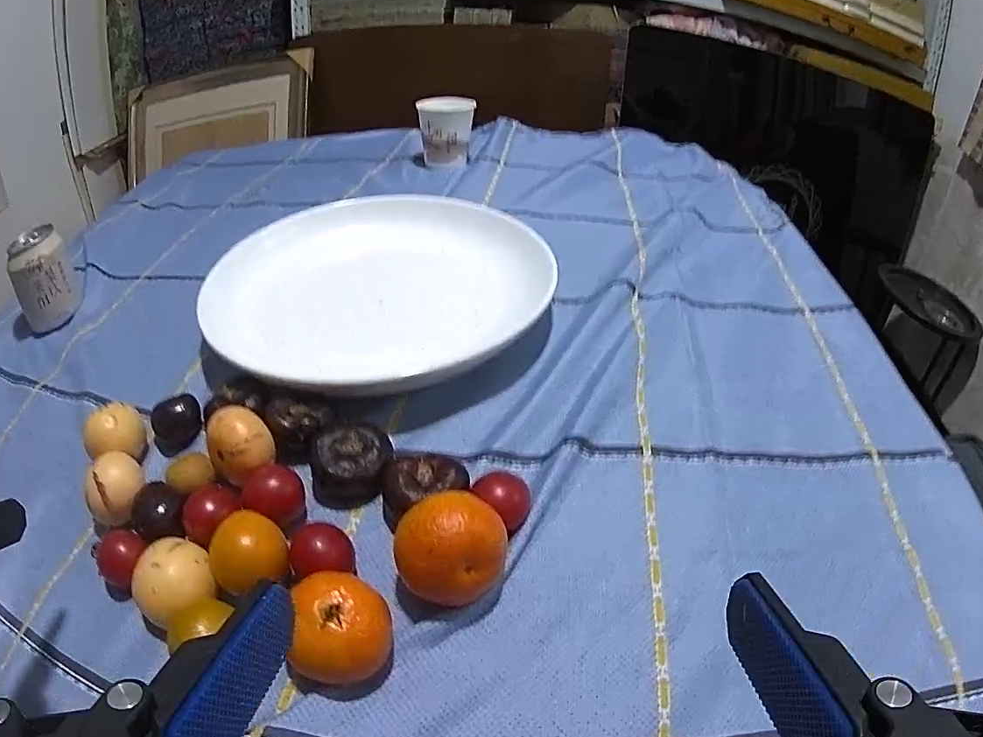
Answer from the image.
With image rows numbered from the top starting at zero, is the row number of the paper cup larger than that of the orange at (449, 542)?
Answer:
No
Subtracting the camera distance of the paper cup from that of the orange at (449, 542), is the result positive or negative?
Answer:
Negative
